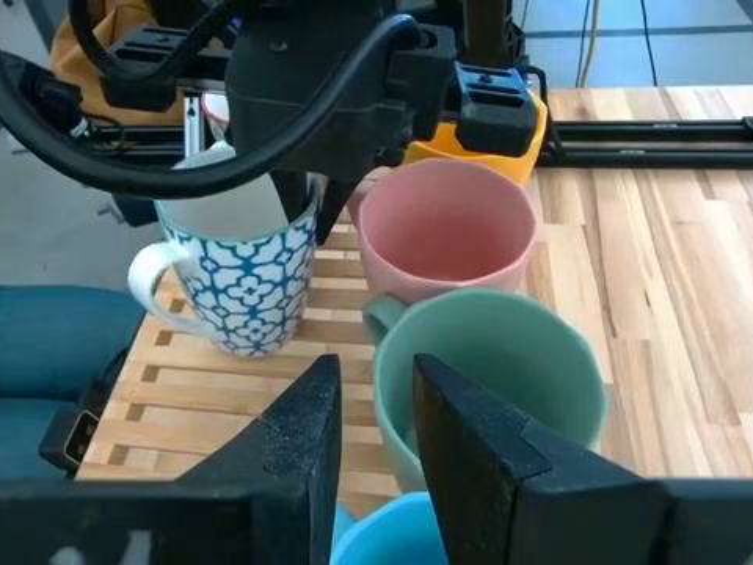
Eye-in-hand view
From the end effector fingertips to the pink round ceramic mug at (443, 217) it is 20 cm.
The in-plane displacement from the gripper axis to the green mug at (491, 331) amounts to 6 cm right and 5 cm down.
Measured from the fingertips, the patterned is 16 cm away.
